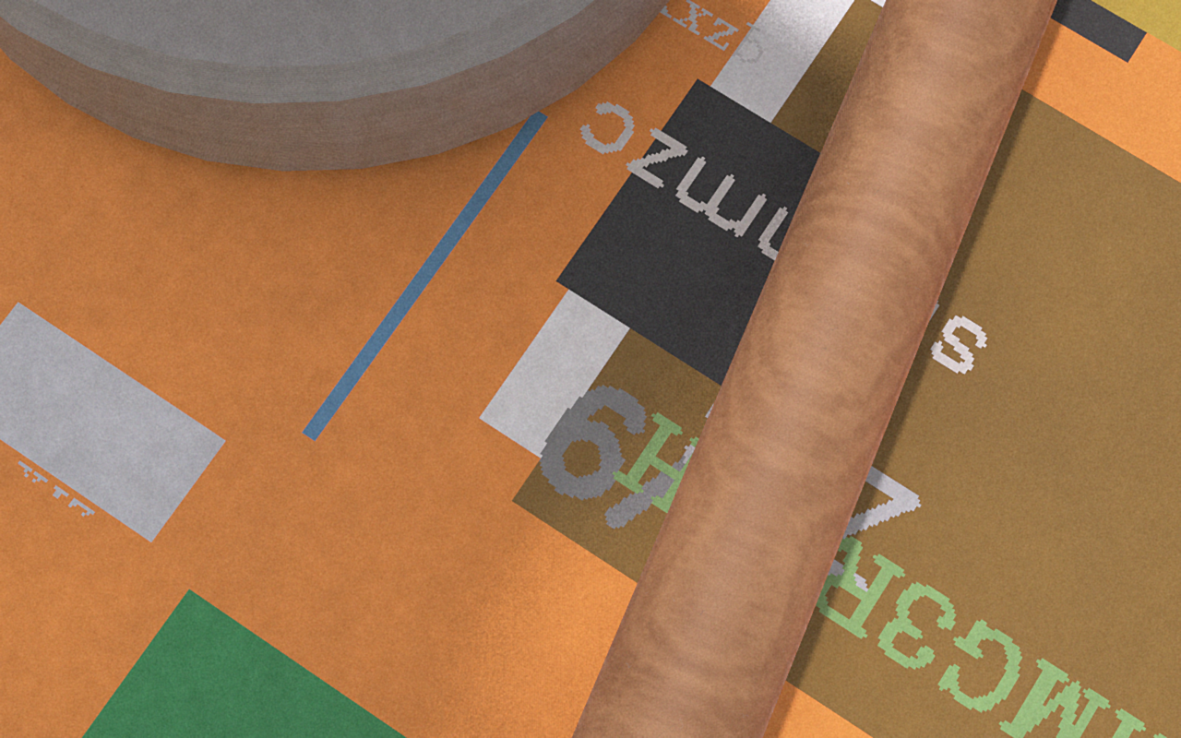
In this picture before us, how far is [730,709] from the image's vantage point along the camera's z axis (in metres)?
0.26

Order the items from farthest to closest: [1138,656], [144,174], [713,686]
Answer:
[144,174] → [1138,656] → [713,686]

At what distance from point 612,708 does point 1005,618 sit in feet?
0.22

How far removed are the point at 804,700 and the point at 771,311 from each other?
2.31 inches

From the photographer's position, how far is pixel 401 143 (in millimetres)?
293

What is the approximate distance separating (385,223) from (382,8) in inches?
1.60

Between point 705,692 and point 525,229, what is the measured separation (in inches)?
3.32

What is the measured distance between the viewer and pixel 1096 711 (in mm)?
281

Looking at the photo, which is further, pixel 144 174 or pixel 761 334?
pixel 144 174

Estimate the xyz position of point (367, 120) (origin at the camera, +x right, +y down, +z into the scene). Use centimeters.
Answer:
(-3.4, -3.7, 28.2)

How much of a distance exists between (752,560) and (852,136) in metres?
0.07

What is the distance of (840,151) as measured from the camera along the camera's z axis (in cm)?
28.2

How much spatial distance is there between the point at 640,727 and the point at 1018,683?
0.06 metres

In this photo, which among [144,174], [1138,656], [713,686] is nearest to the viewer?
[713,686]

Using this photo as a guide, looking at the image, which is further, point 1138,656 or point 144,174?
point 144,174

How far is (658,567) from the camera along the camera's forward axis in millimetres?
267

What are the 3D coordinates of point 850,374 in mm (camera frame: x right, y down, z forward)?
(37, 1, 269)

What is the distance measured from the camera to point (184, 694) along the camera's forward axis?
28.2 cm

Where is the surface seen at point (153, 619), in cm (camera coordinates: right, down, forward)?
(-6.6, 3.8, 28.5)

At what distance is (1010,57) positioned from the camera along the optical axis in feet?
0.94

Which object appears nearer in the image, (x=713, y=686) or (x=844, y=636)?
(x=713, y=686)

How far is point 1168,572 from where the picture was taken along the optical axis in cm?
28.7

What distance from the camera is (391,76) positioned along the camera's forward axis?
0.27 meters
